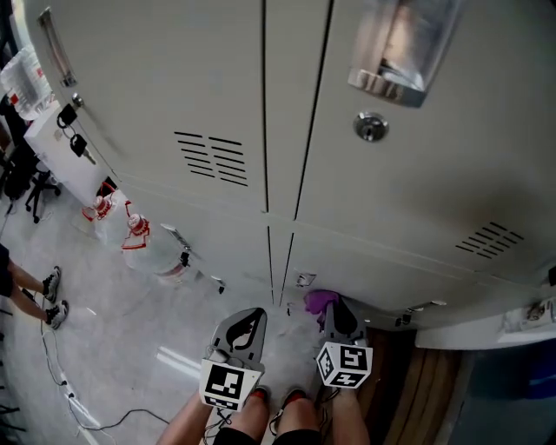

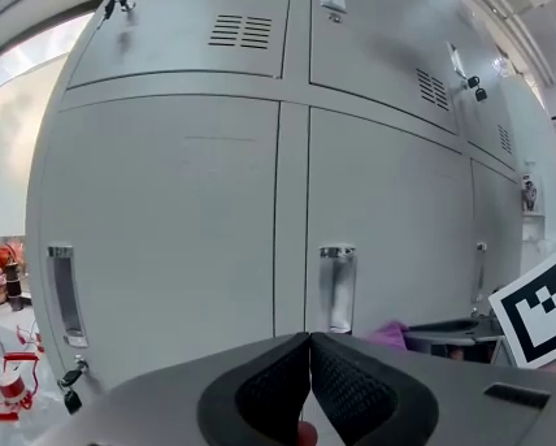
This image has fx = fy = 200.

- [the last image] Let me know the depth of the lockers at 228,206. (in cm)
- About 17.3 centimetres
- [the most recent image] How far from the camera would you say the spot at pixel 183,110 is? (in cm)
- About 16.9 centimetres
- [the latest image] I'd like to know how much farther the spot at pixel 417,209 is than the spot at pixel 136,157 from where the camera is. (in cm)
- About 4.4 centimetres
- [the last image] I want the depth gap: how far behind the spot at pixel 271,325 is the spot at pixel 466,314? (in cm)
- About 5.0 centimetres
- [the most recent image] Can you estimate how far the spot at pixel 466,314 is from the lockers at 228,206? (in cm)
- About 40.5 centimetres
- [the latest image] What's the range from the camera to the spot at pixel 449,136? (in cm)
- About 22.3 centimetres
